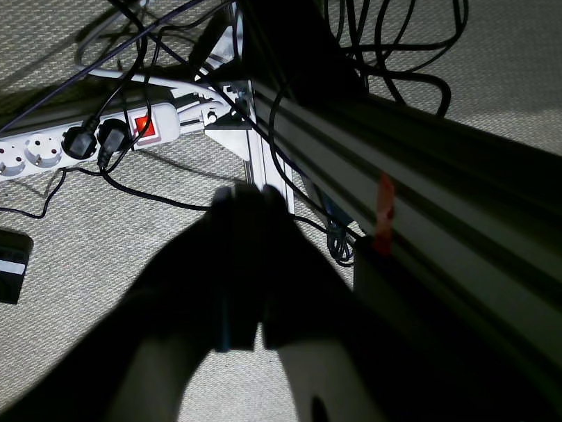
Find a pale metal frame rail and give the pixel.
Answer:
(483, 195)

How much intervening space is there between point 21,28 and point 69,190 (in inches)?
7.73

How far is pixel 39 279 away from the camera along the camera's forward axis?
0.524 m

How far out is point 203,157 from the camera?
0.513 meters

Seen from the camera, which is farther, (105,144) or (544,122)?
(544,122)

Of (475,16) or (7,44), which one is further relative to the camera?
(475,16)

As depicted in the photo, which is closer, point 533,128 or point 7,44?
point 7,44

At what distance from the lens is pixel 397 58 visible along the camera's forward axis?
0.560m

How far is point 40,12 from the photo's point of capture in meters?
0.399

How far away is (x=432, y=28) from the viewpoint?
0.554m

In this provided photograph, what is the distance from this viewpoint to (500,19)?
0.575 meters

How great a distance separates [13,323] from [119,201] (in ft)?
0.912

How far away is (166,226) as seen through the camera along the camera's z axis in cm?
54.3

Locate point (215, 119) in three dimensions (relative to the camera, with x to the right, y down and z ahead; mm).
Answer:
(-81, -112, 462)

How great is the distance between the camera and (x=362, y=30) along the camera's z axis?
525mm

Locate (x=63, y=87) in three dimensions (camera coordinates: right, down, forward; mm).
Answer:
(-254, -145, 419)

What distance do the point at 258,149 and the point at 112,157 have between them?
184mm

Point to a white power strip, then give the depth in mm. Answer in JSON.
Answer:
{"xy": [46, 149], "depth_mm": 405}

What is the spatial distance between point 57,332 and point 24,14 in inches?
18.29
